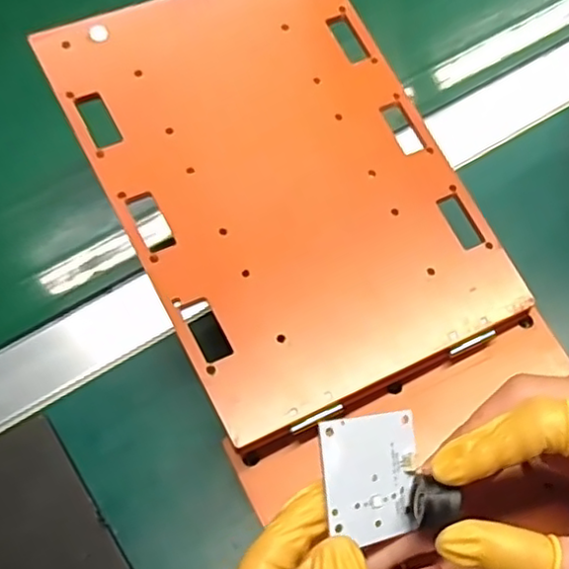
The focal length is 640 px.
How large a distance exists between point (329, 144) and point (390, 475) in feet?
0.598

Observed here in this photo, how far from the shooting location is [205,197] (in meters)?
0.330

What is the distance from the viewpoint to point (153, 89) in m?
0.355

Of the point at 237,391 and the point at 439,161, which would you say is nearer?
the point at 237,391

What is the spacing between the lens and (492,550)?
197 millimetres

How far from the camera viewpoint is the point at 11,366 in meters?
0.371

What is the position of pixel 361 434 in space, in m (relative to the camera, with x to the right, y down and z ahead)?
(0.028, 0.054, 0.223)

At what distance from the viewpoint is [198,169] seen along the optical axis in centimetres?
33.6

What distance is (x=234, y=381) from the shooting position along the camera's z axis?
0.287m

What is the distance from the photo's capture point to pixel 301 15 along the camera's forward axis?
0.377 meters

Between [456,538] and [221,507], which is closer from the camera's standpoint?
[456,538]

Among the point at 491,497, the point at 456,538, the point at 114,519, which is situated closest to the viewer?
the point at 456,538

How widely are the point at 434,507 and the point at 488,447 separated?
0.097 ft

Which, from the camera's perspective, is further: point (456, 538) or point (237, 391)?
point (237, 391)

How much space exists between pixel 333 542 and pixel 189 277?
15.1 cm

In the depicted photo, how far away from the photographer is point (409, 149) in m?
0.344

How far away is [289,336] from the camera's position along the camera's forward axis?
29.7 centimetres

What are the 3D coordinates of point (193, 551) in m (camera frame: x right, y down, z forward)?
(-0.045, 0.133, 0.309)

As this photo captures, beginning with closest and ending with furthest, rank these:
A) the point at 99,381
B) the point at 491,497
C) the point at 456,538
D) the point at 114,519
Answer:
the point at 456,538 < the point at 491,497 < the point at 114,519 < the point at 99,381

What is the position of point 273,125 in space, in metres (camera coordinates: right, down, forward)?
(-0.002, -0.076, 0.350)

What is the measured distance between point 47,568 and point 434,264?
237 millimetres

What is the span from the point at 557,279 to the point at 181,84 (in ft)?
0.752

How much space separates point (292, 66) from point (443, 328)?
0.161m
